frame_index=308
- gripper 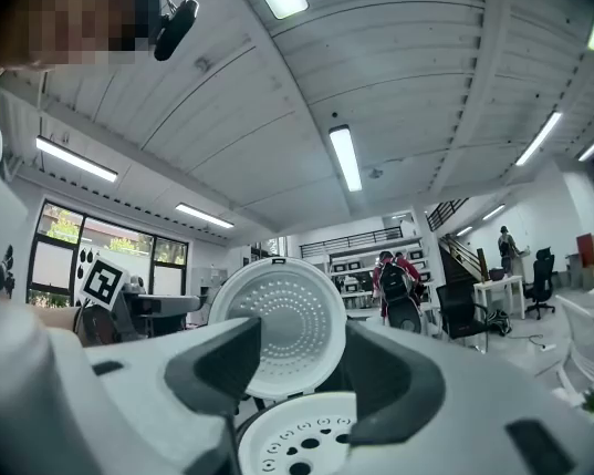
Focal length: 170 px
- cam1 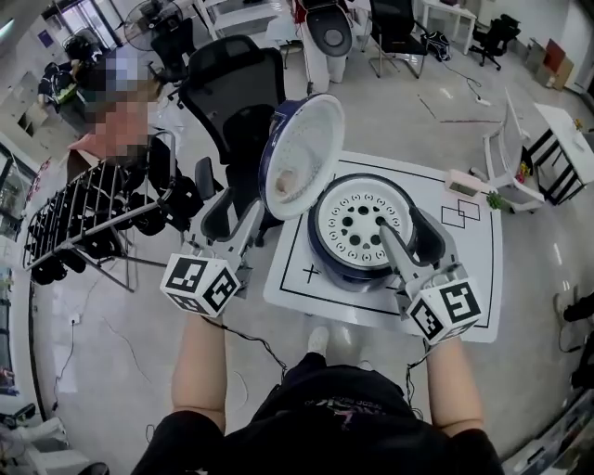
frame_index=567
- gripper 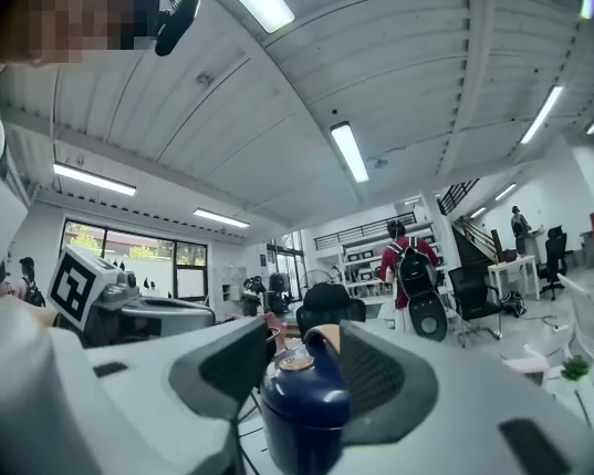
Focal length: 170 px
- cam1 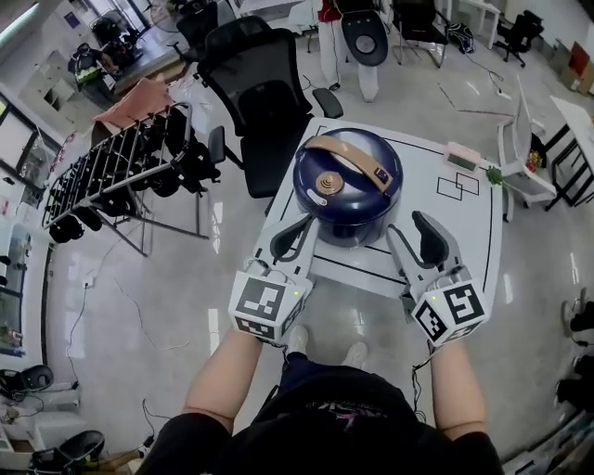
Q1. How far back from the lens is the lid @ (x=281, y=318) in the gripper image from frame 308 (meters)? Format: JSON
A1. {"value_m": 0.3}

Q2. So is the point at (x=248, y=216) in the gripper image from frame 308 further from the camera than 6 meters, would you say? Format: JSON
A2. {"value": false}

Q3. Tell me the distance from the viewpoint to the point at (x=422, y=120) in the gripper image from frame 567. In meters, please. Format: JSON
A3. {"value_m": 1.6}

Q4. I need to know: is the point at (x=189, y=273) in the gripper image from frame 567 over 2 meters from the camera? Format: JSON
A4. {"value": true}

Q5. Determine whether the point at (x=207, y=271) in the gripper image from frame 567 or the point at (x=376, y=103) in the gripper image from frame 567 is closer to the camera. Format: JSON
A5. {"value": "point at (x=376, y=103) in the gripper image from frame 567"}

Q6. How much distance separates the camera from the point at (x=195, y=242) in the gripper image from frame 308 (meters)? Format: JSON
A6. {"value_m": 4.2}

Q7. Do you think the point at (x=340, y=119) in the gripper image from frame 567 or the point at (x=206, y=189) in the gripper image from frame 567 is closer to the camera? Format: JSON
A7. {"value": "point at (x=340, y=119) in the gripper image from frame 567"}

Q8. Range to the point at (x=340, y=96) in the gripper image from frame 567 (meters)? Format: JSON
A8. {"value_m": 1.4}

